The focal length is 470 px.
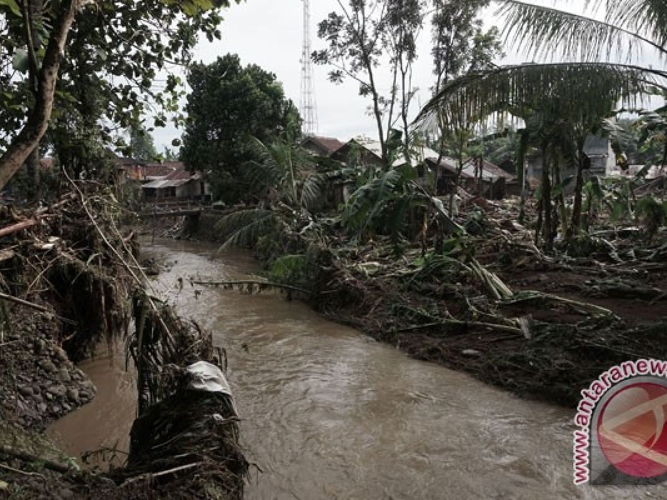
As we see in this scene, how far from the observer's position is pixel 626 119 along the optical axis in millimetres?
15846

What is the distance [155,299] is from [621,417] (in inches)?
169

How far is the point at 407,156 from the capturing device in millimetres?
10616

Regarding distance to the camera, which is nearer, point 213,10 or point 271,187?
point 213,10

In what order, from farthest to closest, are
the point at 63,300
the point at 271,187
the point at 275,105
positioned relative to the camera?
the point at 275,105, the point at 271,187, the point at 63,300

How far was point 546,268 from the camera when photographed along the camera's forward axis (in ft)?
29.4

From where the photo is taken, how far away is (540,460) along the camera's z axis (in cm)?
406

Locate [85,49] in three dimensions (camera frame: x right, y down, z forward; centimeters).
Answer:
(-194, -157, 376)

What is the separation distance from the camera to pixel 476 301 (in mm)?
7428

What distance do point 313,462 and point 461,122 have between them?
3.84 metres

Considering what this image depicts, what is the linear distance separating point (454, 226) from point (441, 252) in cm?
82

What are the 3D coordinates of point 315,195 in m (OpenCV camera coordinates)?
(-0.55, -1.67, 14.55)

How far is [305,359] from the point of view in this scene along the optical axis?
6959 millimetres

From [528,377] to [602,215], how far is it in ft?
44.2

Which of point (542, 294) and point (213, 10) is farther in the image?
point (542, 294)

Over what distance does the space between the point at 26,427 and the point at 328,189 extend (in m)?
14.5

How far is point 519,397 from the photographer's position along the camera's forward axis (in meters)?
5.30

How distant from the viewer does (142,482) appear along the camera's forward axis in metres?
2.56

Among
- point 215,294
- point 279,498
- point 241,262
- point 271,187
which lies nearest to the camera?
point 279,498

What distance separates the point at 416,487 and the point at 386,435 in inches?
34.4

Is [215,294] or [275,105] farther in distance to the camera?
[275,105]

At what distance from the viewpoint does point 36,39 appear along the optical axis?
2.63m

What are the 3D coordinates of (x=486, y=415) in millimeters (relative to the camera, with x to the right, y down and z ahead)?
(1613, 1747, 4983)
